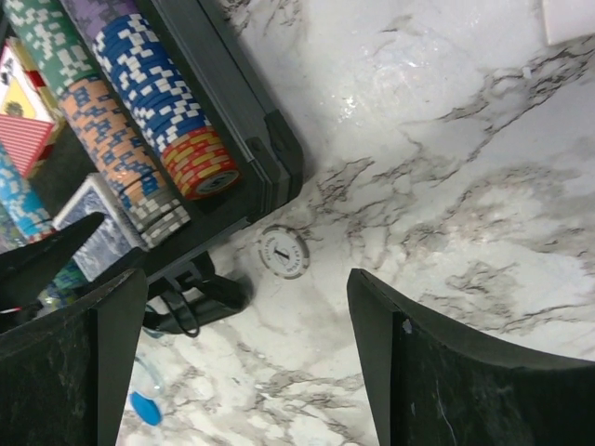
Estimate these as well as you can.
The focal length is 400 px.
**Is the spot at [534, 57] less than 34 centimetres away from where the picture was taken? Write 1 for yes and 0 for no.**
1

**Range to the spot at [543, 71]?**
around 17.6 centimetres

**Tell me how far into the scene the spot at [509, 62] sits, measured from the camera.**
around 18.0 centimetres

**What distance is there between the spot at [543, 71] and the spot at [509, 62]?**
around 1.3 centimetres

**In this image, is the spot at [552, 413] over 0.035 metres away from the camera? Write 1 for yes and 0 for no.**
1

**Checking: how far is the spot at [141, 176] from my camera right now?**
around 23.2 centimetres

